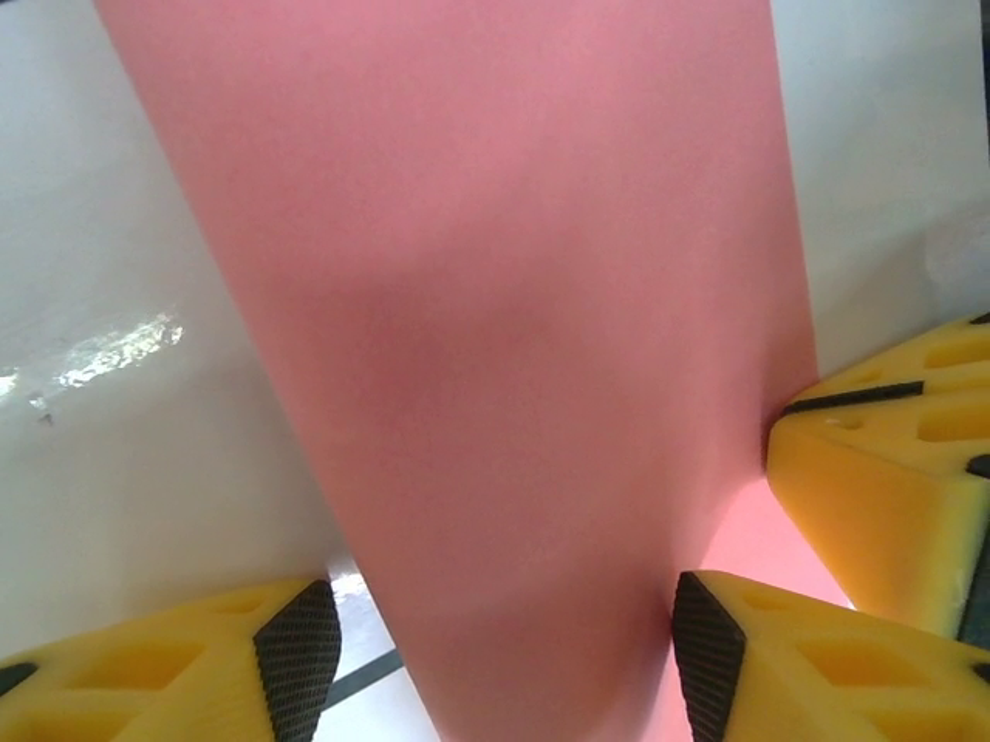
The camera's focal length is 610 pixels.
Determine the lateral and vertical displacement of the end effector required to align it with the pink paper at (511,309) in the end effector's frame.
right 0.001 meters and up 0.043 meters
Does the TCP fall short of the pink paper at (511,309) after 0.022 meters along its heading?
no
